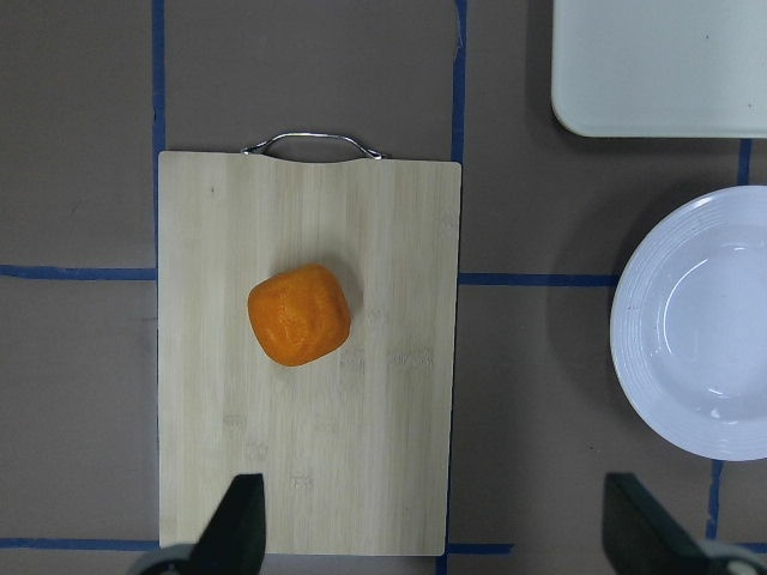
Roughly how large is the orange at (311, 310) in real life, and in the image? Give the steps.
Actual size ≈ 7.0 cm
Endpoints: (254, 332), (345, 298)
Size in the image = √((345 − 254)² + (332 − 298)²) = 97 px
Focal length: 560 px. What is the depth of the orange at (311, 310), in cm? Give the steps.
Depth = focal length × actual size / size in the image = 560 × 7.0 / 97 = 40.4 cm
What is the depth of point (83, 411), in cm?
47.4
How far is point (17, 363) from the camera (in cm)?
46.9
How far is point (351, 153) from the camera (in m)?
0.459
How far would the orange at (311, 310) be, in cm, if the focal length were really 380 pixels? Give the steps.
Depth = focal length × actual size / size in the image = 380 × 7.0 / 97 = 27.4 cm
